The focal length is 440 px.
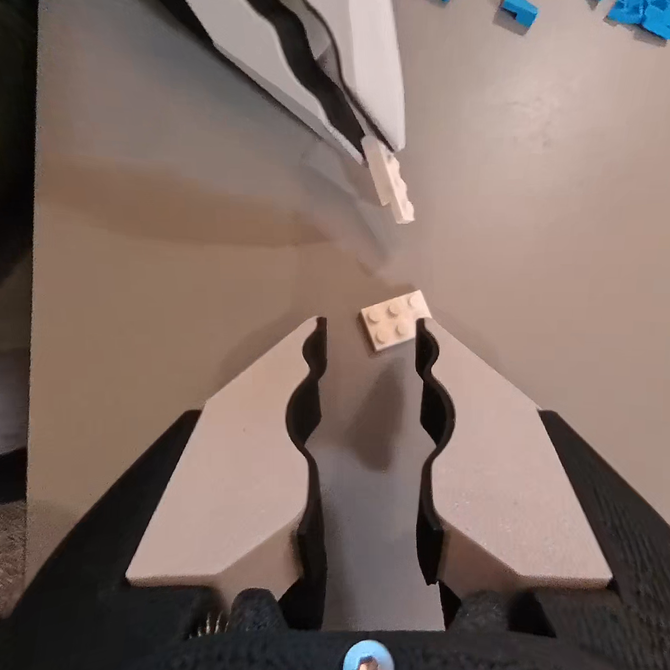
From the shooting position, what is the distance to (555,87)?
0.641 ft

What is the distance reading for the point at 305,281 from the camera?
0.166 metres

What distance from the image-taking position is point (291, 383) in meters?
0.103

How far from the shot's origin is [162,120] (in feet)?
0.587

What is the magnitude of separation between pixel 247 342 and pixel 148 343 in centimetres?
3.3

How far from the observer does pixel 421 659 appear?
48 millimetres

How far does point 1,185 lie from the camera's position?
0.741 feet

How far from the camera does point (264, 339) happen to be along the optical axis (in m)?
0.160

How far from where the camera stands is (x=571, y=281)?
0.173 m

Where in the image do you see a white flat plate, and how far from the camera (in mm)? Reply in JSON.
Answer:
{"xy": [387, 322], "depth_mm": 161}

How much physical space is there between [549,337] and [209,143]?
150 millimetres

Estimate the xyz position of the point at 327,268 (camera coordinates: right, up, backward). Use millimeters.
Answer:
(-2, 24, -168)

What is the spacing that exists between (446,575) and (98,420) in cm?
12.4

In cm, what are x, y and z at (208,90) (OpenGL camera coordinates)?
(-4.8, 9.3, -18.3)
